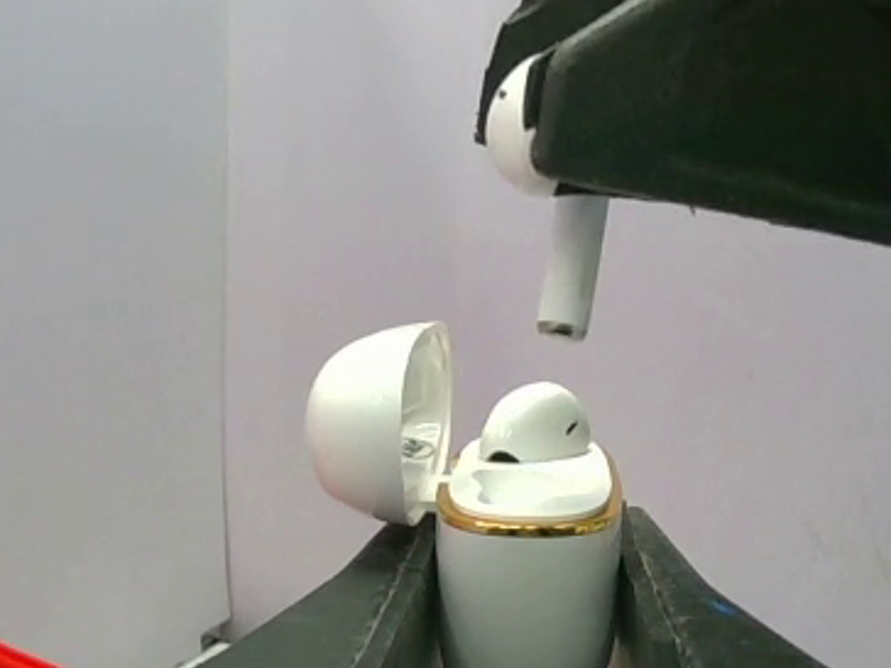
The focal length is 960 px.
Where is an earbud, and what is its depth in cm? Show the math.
Location: (539, 422)
Edges: (529, 386), (537, 461)
Apparent size = sqrt((537 - 529)^2 + (461 - 386)^2) = 75 px
True size: about 1.0 cm
Distance = focal length * true size / apparent size = 960 * 1.0 / 75 = 12.8 cm
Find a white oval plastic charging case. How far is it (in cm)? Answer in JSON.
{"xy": [527, 527], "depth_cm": 11.7}
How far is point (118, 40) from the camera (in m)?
0.724
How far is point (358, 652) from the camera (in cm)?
8.8
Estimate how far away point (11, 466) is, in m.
0.694
